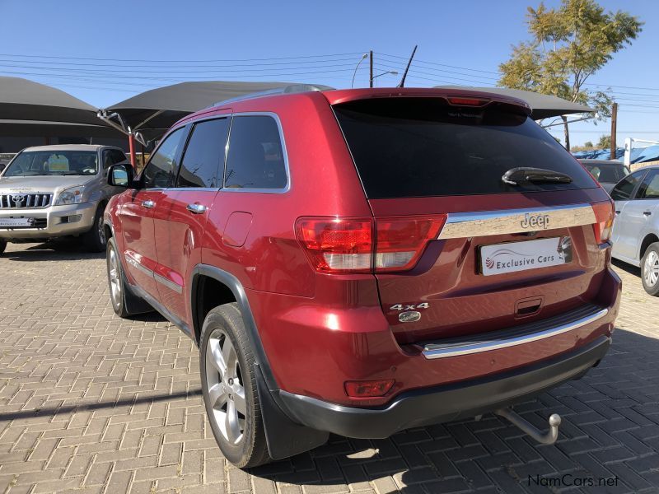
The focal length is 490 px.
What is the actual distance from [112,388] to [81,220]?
19.5 feet

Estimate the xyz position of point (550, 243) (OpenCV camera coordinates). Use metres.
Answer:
(1.00, -0.02, 2.23)

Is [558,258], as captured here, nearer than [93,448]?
Yes

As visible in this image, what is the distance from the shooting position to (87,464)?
2.57 metres

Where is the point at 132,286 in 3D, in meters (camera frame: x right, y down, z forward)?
(-1.77, 0.35, 4.42)

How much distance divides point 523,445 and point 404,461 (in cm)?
70

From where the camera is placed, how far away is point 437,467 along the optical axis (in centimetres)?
254

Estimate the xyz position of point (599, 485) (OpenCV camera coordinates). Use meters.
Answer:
(1.30, 1.15, 2.38)

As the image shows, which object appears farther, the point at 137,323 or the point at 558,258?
the point at 137,323

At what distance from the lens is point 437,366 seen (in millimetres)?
1896

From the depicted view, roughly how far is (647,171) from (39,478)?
290 inches

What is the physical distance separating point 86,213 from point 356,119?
7.81 m

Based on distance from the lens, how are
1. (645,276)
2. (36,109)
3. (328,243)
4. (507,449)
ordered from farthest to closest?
(36,109) → (645,276) → (507,449) → (328,243)

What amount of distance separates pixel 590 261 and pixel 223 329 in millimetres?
1829

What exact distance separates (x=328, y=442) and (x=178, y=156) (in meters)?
2.15

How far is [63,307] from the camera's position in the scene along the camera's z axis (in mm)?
5570

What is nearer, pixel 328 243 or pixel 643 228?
pixel 328 243

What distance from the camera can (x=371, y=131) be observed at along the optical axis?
2.08 m

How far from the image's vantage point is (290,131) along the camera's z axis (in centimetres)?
221

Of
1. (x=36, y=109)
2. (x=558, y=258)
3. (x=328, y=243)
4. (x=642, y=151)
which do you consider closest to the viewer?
(x=328, y=243)

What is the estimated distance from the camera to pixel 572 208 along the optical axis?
226 cm

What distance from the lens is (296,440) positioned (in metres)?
2.17

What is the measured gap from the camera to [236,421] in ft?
8.22
